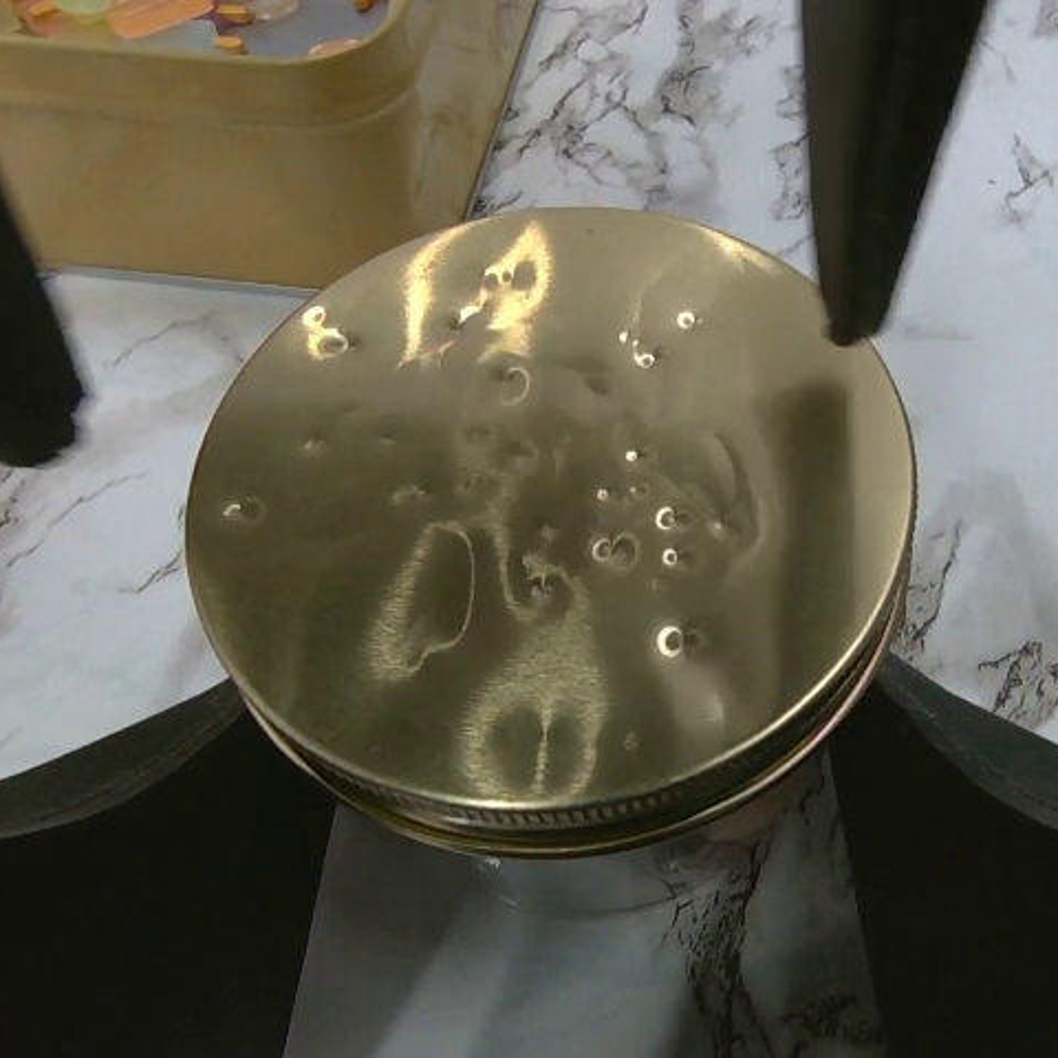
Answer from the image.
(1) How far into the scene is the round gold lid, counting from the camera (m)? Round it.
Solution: 0.09 m
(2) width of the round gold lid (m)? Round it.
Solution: 0.08 m
